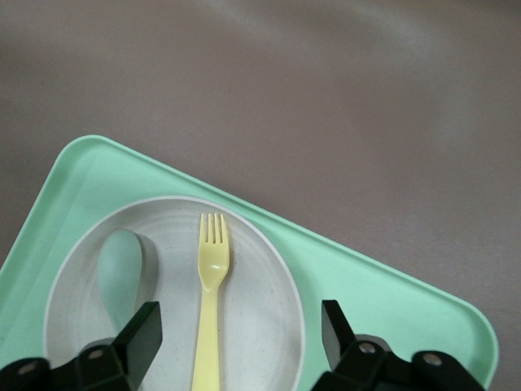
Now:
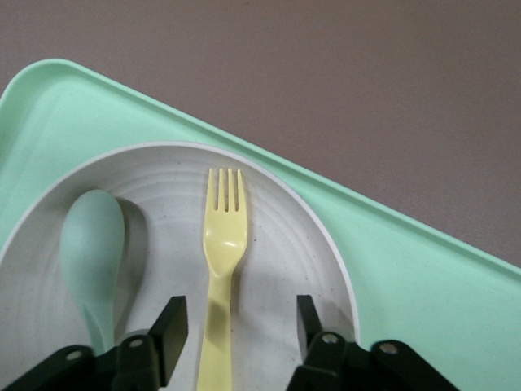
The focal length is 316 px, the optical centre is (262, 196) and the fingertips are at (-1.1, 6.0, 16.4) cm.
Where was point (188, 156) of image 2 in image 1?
[186, 205]
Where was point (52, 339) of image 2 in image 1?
[88, 338]
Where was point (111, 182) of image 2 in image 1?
[132, 223]
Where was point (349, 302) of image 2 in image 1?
[297, 308]
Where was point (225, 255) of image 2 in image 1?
[212, 275]
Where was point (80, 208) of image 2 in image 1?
[111, 242]
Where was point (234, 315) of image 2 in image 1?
[220, 319]
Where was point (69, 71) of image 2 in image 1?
[101, 142]
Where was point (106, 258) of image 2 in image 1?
[129, 278]
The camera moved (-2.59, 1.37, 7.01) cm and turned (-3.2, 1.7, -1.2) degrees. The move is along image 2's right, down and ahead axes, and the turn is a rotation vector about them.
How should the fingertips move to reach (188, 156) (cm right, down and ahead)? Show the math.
Match in image 1: (186, 205)
Lens distortion: small
With the camera's turn undone = (186, 205) rotated by (3.2, -1.7, 1.2) degrees = (176, 186)
Parallax in y = 186 − 156 = 30 px
Pixels from centre = 186 − 196 = -10 px
Depth = (focal length × move down − pixels from centre × move ahead) / parallax = (316 × 1.37 − (-10) × 7.01) / 30 = (432.92 − (-70.1)) / 30 = 503.02 / 30 = 16.8 cm
Right of the camera = (x − centre x) × depth / focal length = (188 − 262) × 16.8 / 316 = -3.9 cm
Down from the camera = (y − centre y) × depth / focal length = (156 − 196) × 16.8 / 316 = -2.1 cm
From the fingertips = (right, down, depth) − fingertips = (-3.9, -2.1, 16.8) − (-1.1, 6.0, 16.4) = (-2.8, -8.1, 0.4) cm
Between the fingers? no
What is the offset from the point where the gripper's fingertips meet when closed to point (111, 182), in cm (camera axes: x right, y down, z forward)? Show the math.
Match in image 1: (132, 223)
Lens distortion: small
With the camera's turn undone = (132, 223) rotated by (3.2, -1.7, 1.2) degrees = (121, 203)
Parallax in y = 203 − 182 = 21 px
Pixels from centre = 203 − 196 = 7 px
Depth = (focal length × move down − pixels from centre × move ahead) / parallax = (316 × 1.37 − 7 × 7.01) / 21 = (432.92 − 49.07) / 21 = 383.85 / 21 = 18.3 cm
Right of the camera = (x − centre x) × depth / focal length = (111 − 262) × 18.3 / 316 = -8.7 cm
Down from the camera = (y − centre y) × depth / focal length = (182 − 196) × 18.3 / 316 = -0.8 cm
From the fingertips = (right, down, depth) − fingertips = (-8.7, -0.8, 18.3) − (-1.1, 6.0, 16.4) = (-7.6, -6.8, 1.9) cm
Between the fingers? no
